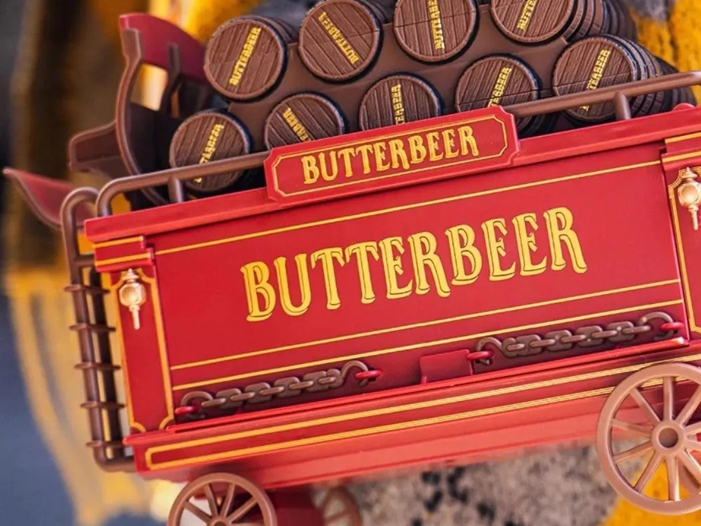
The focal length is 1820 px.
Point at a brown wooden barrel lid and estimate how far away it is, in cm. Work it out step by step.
Position in the image: (594, 74)
Edges: (567, 113), (620, 41)
Span in the image = sqrt((620 - 567)^2 + (113 - 41)^2) = 89 px
Physical span ≈ 2.6 cm
Distance = focal length * physical span / span in the image = 1820 * 2.6 / 89 = 53.2 cm
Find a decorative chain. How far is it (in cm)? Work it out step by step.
Position in the image: (578, 337)
Edges: (470, 356), (682, 324)
Span in the image = sqrt((682 - 470)^2 + (356 - 324)^2) = 214 px
Physical span ≈ 6.0 cm
Distance = focal length * physical span / span in the image = 1820 * 6.0 / 214 = 51.0 cm
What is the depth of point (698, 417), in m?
0.509
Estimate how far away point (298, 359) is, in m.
0.525
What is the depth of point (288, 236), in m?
0.529
